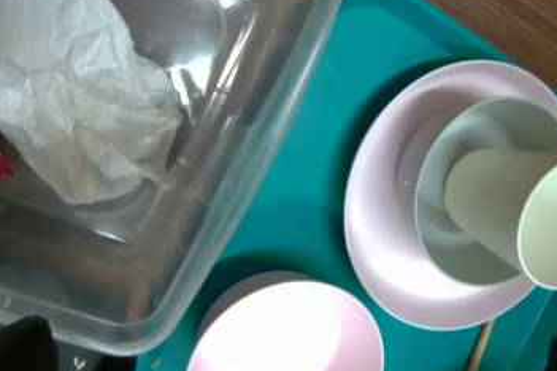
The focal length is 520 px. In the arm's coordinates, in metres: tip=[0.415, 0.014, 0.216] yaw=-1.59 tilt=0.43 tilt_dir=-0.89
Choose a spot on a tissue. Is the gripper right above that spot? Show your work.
Tissue: pixel (40, 67)
Spot straight below the gripper: (177, 155)
Error right in the image ≈ -0.064 m
Error up in the image ≈ 0.050 m
Image right, in the arm's axes = (cos(yaw), sin(yaw)) = (cos(-1.59), sin(-1.59)) = (-0.019, -1.000)
Image up, in the arm's axes = (-sin(yaw), cos(yaw)) = (1.000, -0.019)
Move = error right · image right + error up · image up = -0.064 · (-0.019, -1.000) + 0.050 · (1.000, -0.019) = (0.051, 0.063) m
Target = tip + move = (0.415, 0.014) + (0.051, 0.063) = (0.466, 0.077) m
Length of the move = √(0.051² + 0.063²) = 0.081 m
Lined up (within 0.02 m)? 0.081 ≥ 0.02, so no
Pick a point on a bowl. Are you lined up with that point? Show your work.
Bowl: pixel (288, 359)
Spot straight below the gripper: (177, 155)
Error right in the image ≈ 0.065 m
Error up in the image ≈ -0.137 m
Image right, in the arm's axes = (cos(yaw), sin(yaw)) = (cos(-1.59), sin(-1.59)) = (-0.019, -1.000)
Image up, in the arm's axes = (-sin(yaw), cos(yaw)) = (1.000, -0.019)
Move = error right · image right + error up · image up = 0.065 · (-0.019, -1.000) + (-0.137) · (1.000, -0.019) = (-0.138, -0.062) m
Target = tip + move = (0.415, 0.014) + (-0.138, -0.062) = (0.277, -0.048) m
Length of the move = √((-0.138)² + (-0.062)²) = 0.151 m
Lined up (within 0.02 m)? 0.151 ≥ 0.02, so no
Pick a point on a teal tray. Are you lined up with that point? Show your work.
Teal tray: pixel (395, 37)
Spot straight below the gripper: (177, 155)
Error right in the image ≈ 0.141 m
Error up in the image ≈ 0.071 m
Image right, in the arm's axes = (cos(yaw), sin(yaw)) = (cos(-1.59), sin(-1.59)) = (-0.019, -1.000)
Image up, in the arm's axes = (-sin(yaw), cos(yaw)) = (1.000, -0.019)
Move = error right · image right + error up · image up = 0.141 · (-0.019, -1.000) + 0.071 · (1.000, -0.019) = (0.068, -0.142) m
Target = tip + move = (0.415, 0.014) + (0.068, -0.142) = (0.483, -0.128) m
Length of the move = √(0.068² + (-0.142)²) = 0.157 m
Lined up (within 0.02 m)? 0.157 ≥ 0.02, so no
